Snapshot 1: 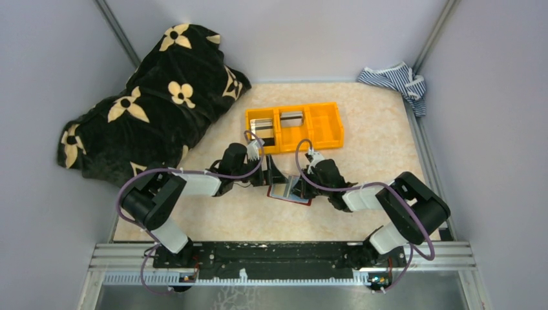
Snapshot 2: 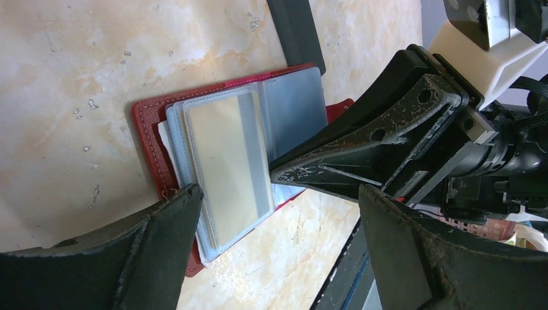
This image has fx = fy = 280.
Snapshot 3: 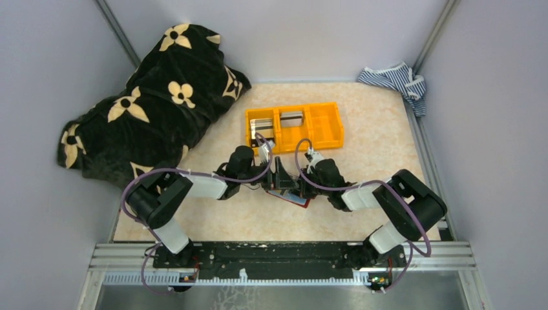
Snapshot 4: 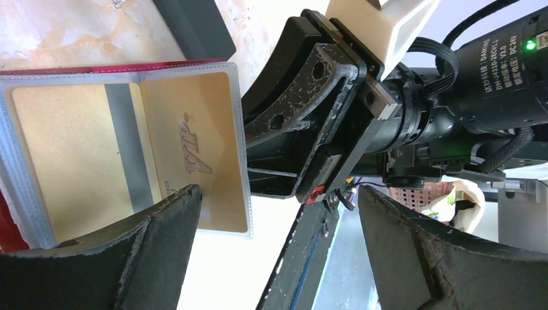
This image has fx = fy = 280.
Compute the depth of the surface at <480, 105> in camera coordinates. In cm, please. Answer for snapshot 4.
Approx. 15.1 cm.
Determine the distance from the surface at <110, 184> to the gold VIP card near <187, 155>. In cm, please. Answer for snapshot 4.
Approx. 4.2 cm.
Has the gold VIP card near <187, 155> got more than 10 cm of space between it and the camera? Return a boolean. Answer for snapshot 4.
True
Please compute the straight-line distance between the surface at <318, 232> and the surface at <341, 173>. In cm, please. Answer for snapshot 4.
Approx. 24.4 cm.
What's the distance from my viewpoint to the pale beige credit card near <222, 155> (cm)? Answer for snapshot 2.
Approx. 16.7 cm.
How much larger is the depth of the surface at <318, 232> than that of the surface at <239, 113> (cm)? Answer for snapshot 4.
Approx. 26.5 cm.
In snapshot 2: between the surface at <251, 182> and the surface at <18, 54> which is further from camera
The surface at <251, 182>.
